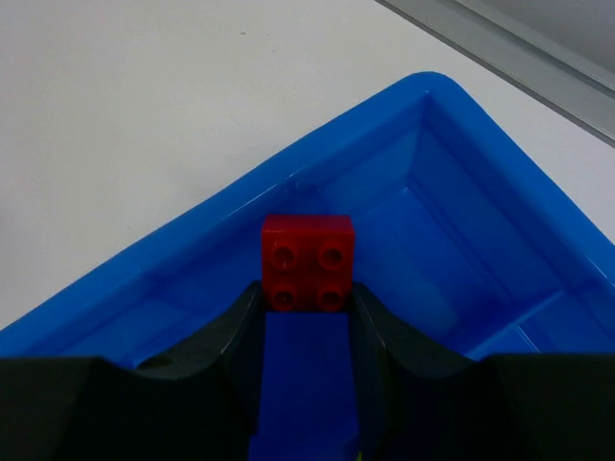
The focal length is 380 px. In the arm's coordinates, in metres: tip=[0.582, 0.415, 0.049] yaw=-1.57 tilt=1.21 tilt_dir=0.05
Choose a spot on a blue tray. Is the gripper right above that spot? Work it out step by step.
Blue tray: at (317, 155)
Where the gripper would land: (307, 290)
Error right in the picture ≈ 0.009 m
Error up in the picture ≈ 0.041 m
Picture right, in the arm's axes = (cos(yaw), sin(yaw)) = (cos(-1.57), sin(-1.57)) = (0.001, -1.000)
Picture up, in the arm's axes = (-sin(yaw), cos(yaw)) = (1.000, 0.001)
Move = error right * picture right + error up * picture up = 0.009 * (0.001, -1.000) + 0.041 * (1.000, 0.001) = (0.041, -0.009) m
Target = tip + move = (0.582, 0.415) + (0.041, -0.009) = (0.623, 0.406) m
Length of the move = sqrt(0.041^2 + (-0.009)^2) = 0.042 m
Lined up (within 0.02 m)? 0.042 >= 0.02, so no
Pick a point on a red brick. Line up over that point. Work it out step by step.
Red brick: at (307, 262)
Where the gripper would land: (307, 290)
Error right in the picture ≈ 0.004 m
Error up in the picture ≈ 0.005 m
Picture right, in the arm's axes = (cos(yaw), sin(yaw)) = (cos(-1.57), sin(-1.57)) = (0.001, -1.000)
Picture up, in the arm's axes = (-sin(yaw), cos(yaw)) = (1.000, 0.001)
Move = error right * picture right + error up * picture up = 0.004 * (0.001, -1.000) + 0.005 * (1.000, 0.001) = (0.005, -0.004) m
Target = tip + move = (0.582, 0.415) + (0.005, -0.004) = (0.587, 0.411) m
Length of the move = sqrt(0.005^2 + (-0.004)^2) = 0.006 m
Already lined up (within 0.02 m)? 0.006 < 0.02, so yes
